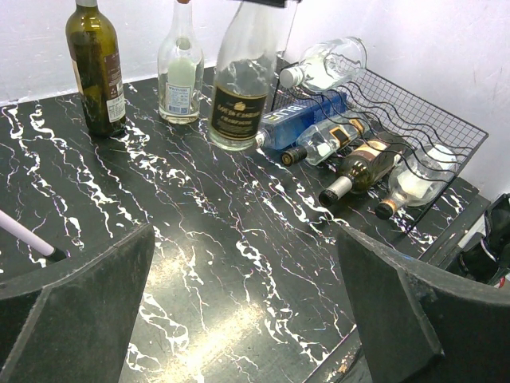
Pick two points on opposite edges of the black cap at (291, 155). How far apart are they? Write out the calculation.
Real size: about 5.0 cm
Edges: (281, 161), (305, 149)
Size in pixels = sqrt((305 - 281)^2 + (161 - 149)^2) = 27 px
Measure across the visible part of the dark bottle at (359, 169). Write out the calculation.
Real size: about 7.2 cm
Edges: (348, 156), (373, 184)
Size in pixels = sqrt((373 - 348)^2 + (184 - 156)^2) = 38 px
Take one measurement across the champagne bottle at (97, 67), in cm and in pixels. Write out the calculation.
Real size: about 7.3 cm
Edges: (74, 72), (118, 63)
Size in pixels = sqrt((118 - 74)^2 + (72 - 63)^2) = 45 px
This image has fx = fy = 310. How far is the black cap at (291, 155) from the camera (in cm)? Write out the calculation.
Distance from the camera = focal length * real size / size in pixels = 310 * 5.0 / 27 = 57.4 cm
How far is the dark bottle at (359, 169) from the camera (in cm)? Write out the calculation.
Distance from the camera = focal length * real size / size in pixels = 310 * 7.2 / 38 = 58.7 cm
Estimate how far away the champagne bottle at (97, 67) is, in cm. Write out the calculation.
Distance from the camera = focal length * real size / size in pixels = 310 * 7.3 / 45 = 50.3 cm
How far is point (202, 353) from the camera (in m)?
0.375
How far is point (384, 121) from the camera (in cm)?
85.2
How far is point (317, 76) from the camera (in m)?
0.648
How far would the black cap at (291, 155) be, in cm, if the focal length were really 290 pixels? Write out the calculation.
Distance from the camera = focal length * real size / size in pixels = 290 * 5.0 / 27 = 53.7 cm
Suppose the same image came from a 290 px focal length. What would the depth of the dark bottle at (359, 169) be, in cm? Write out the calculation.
Distance from the camera = focal length * real size / size in pixels = 290 * 7.2 / 38 = 54.9 cm
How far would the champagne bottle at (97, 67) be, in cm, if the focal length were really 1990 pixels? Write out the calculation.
Distance from the camera = focal length * real size / size in pixels = 1990 * 7.3 / 45 = 322.8 cm
